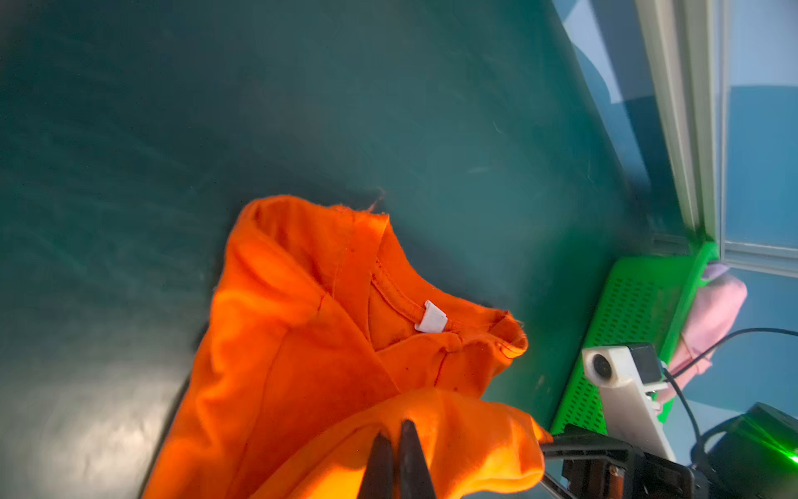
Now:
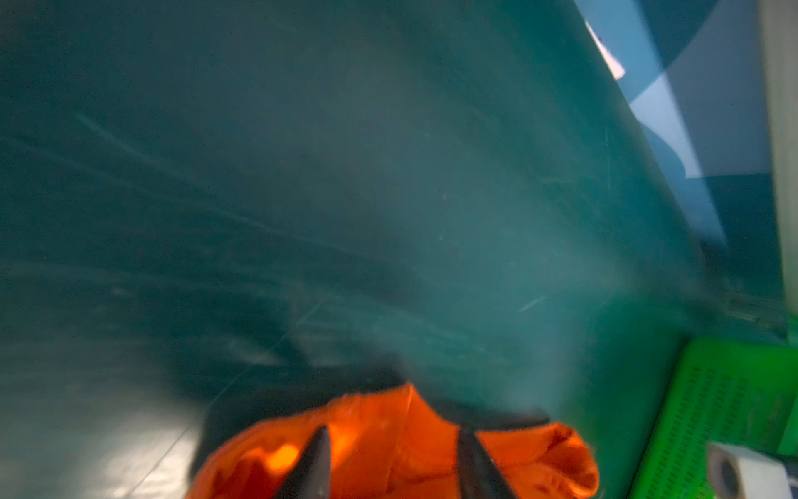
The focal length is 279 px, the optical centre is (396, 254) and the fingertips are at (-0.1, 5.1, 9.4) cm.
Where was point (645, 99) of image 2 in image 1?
[575, 20]
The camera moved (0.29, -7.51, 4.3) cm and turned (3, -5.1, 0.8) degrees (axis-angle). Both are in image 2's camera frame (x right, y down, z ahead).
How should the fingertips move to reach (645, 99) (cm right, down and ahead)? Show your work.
Same point in image 1: (575, 20)
Lens distortion: small, but non-square pixels can throw off triangulation
Estimated depth ≈ 18.1 cm
Right of the camera ≈ 16.2 cm
Down from the camera ≈ -9.5 cm
From the fingertips = (right, down, depth) − fingertips = (16.2, -9.5, 18.1) − (-0.1, 5.1, 9.4) = (16.3, -14.6, 8.7) cm
If I closed now, would that point be between the fingertips? no
